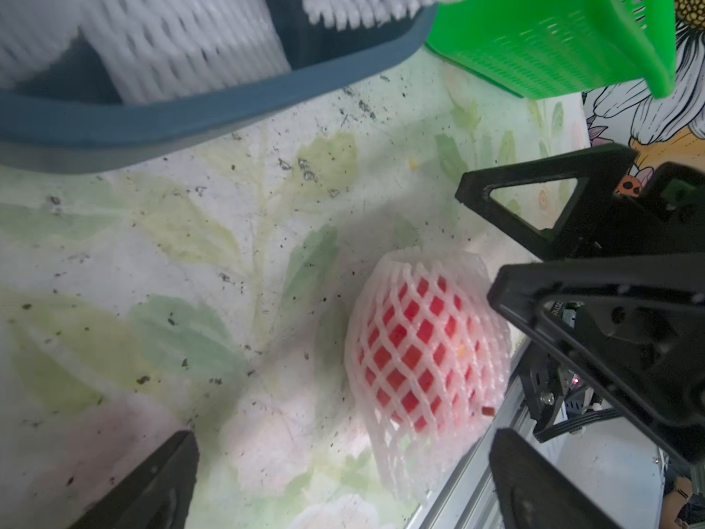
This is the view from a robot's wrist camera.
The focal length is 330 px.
Input: Fingertips to the green basket near <556, 41>, what's the distance?
[A] 47 cm
[B] 22 cm
[C] 32 cm
[D] 15 cm
Output: [B]
